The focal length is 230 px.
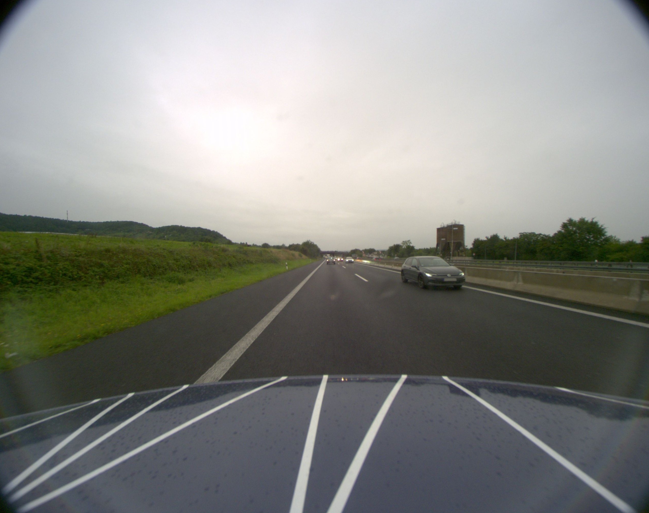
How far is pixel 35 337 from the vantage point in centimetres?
538

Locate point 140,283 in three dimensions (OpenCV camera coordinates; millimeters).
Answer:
(-8769, 1290, 11094)

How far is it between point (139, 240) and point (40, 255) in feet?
44.0

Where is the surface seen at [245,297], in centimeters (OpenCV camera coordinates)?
(-345, 180, 1016)

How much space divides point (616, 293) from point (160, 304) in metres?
14.2

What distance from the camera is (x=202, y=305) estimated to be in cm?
916

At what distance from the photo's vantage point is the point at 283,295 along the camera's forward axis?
34.3 ft

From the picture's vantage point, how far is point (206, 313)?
24.0ft

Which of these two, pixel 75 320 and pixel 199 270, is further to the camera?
pixel 199 270

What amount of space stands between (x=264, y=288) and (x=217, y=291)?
2438 mm

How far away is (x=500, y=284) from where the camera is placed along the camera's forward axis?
32.6 ft

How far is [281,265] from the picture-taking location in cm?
3854

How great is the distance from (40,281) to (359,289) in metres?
12.0

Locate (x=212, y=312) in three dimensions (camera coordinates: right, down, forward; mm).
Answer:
(-3643, 1820, 7565)

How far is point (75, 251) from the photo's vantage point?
1021cm

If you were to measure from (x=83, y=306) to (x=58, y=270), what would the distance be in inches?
88.6

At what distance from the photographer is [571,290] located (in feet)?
22.9

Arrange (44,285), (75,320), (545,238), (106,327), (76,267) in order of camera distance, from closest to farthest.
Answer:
(106,327), (75,320), (44,285), (76,267), (545,238)

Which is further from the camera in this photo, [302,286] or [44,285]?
[302,286]

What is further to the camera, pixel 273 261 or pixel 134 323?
pixel 273 261

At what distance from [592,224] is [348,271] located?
2767 inches

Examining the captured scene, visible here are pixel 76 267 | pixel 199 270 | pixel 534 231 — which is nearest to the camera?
pixel 76 267

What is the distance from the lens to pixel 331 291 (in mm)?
11231
